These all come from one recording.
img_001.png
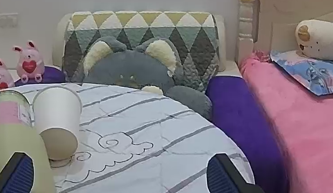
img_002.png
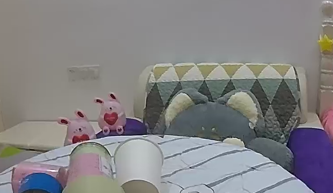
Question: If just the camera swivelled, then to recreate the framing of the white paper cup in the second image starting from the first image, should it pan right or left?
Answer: left

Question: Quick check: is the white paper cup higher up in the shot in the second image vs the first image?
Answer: no

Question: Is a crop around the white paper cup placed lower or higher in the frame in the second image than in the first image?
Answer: lower

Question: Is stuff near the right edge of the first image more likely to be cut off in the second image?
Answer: yes

